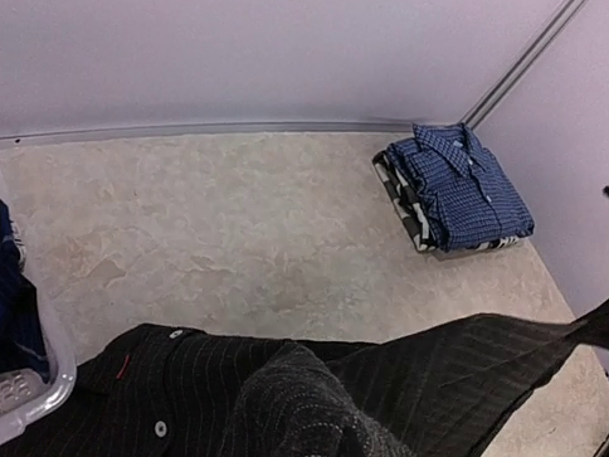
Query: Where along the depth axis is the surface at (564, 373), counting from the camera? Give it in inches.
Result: 25.7 inches
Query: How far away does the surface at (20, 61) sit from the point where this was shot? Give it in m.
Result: 0.415 metres
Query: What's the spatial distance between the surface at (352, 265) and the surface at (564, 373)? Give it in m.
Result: 0.437 metres
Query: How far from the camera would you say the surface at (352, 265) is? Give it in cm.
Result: 59.8 centimetres
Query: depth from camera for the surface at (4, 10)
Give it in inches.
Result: 13.9 inches
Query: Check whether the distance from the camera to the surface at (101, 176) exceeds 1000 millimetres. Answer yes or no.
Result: No
